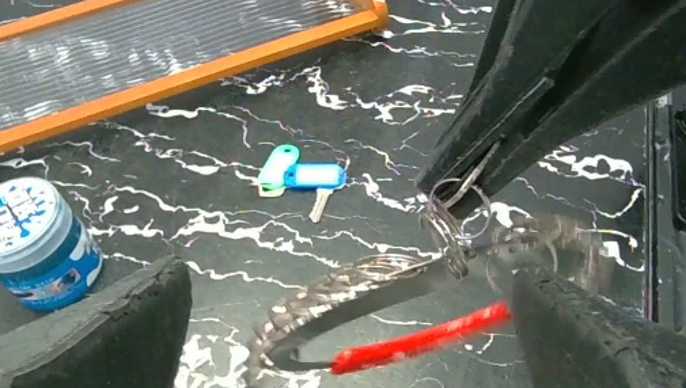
Not the pixel distance, the real one: how far is pixel (496, 91) from pixel (253, 244)?
[A] 6.7 inches
[B] 12.5 inches
=> B
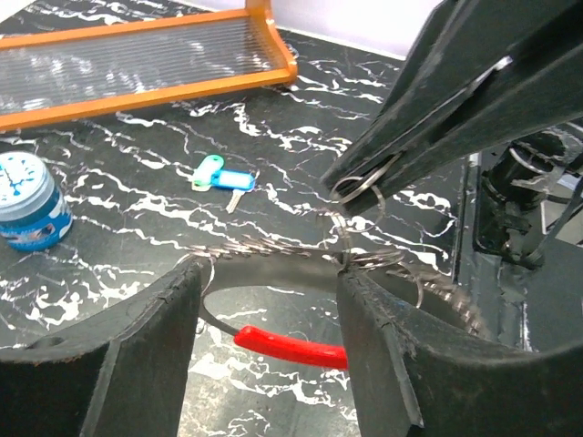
Not the pixel distance, the real one: how far is pixel (154, 35) from pixel (402, 44)?
[A] 26.8 inches
[B] 84.2 inches
[C] 15.1 inches
[D] 47.5 inches
=> C
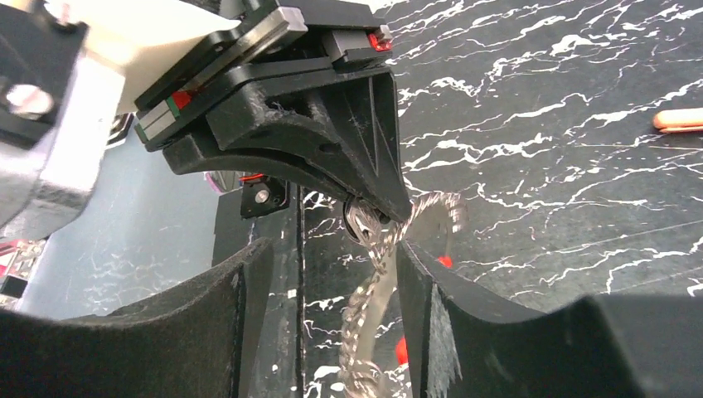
Not the pixel distance, the real one: how far is pixel (537, 155) from pixel (632, 217)?
[A] 2.4 inches
[B] 3.9 inches
=> B
